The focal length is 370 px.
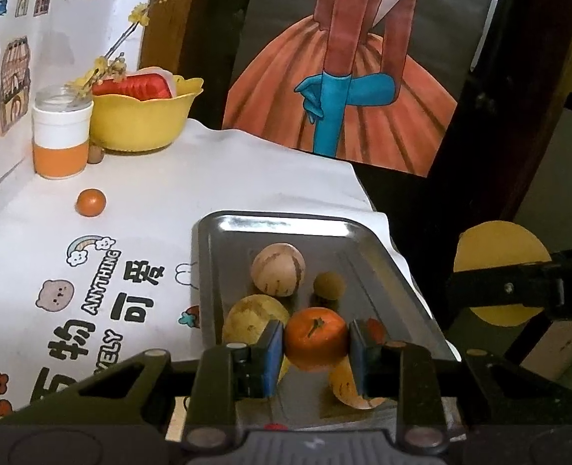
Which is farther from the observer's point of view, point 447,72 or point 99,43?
point 447,72

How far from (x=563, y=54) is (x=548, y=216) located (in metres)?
0.403

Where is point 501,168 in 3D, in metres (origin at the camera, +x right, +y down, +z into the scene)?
(0.565, -0.174, 0.854)

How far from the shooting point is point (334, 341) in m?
0.136

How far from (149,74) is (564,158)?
0.831 meters

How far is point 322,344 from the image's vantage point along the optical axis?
0.135 m

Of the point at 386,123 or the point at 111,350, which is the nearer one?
the point at 111,350

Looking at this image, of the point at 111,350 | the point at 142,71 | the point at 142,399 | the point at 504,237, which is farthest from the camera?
the point at 142,71

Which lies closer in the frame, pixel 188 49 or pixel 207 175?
pixel 207 175

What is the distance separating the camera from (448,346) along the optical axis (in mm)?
288

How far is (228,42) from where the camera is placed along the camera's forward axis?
0.781 metres

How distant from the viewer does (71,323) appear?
0.245 meters

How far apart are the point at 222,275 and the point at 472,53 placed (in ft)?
2.921

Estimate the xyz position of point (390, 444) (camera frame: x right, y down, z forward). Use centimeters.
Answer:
(1.8, 3.7, 5.5)

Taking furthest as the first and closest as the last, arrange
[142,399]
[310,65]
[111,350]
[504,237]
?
[310,65], [111,350], [504,237], [142,399]

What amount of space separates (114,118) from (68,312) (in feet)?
0.964

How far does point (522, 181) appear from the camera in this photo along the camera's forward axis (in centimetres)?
77.4

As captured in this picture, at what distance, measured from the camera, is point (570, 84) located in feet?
2.097

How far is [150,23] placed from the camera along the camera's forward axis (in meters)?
0.558

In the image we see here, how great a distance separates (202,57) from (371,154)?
1.646 ft

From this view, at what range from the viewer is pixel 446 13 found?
2.475 ft

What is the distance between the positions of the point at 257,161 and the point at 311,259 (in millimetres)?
260

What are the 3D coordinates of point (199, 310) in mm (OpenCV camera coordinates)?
(-72, 63, 294)
